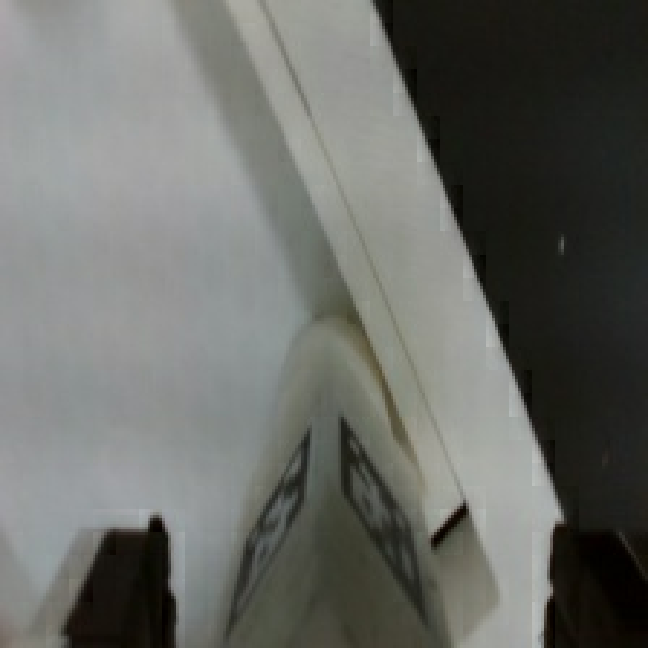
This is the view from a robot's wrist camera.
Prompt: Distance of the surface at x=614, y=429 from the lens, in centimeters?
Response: 15.0 cm.

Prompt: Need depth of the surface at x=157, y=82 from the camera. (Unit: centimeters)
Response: 13.3 cm.

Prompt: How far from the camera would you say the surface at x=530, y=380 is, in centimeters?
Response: 14.8 cm.

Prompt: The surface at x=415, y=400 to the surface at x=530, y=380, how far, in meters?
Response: 0.051 m.

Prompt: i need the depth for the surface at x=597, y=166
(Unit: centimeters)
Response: 13.9 cm.

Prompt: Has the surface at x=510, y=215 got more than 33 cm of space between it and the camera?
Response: No.

